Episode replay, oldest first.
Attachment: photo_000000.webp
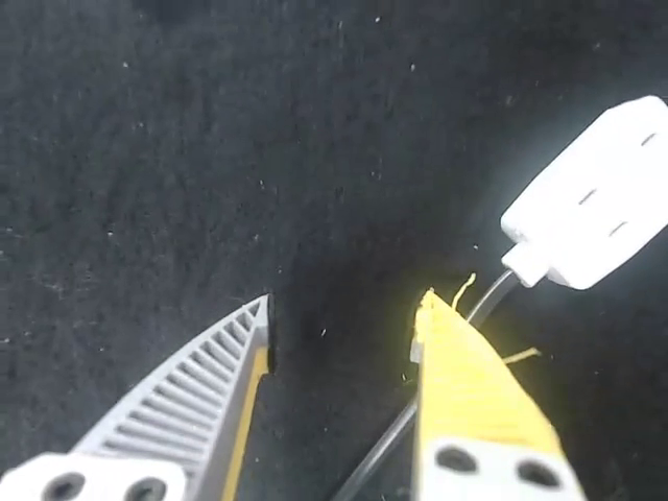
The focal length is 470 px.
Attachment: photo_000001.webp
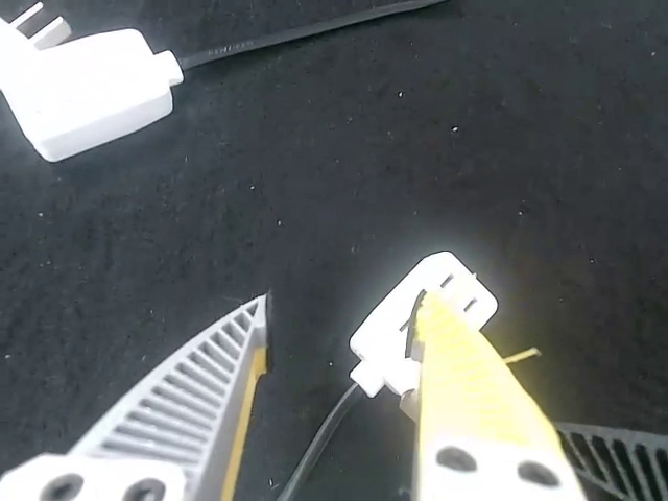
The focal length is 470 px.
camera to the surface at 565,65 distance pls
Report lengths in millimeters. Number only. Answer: 231
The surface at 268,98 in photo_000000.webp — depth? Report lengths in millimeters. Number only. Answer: 143
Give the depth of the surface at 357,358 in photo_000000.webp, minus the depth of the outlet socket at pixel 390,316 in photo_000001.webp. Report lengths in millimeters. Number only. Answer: -24
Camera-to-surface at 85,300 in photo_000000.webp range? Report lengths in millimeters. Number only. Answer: 141
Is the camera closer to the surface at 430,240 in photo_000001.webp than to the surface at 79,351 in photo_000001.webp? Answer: no
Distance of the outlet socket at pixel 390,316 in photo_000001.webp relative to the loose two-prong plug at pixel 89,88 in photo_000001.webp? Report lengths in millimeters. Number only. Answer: 133
